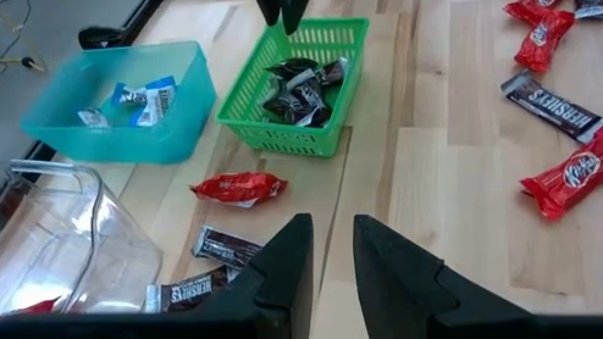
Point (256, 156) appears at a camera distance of 15.6 in.
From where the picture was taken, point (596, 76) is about 14.1 in away.
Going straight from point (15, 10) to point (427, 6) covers 142.5 in.
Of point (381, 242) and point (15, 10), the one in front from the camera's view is point (381, 242).
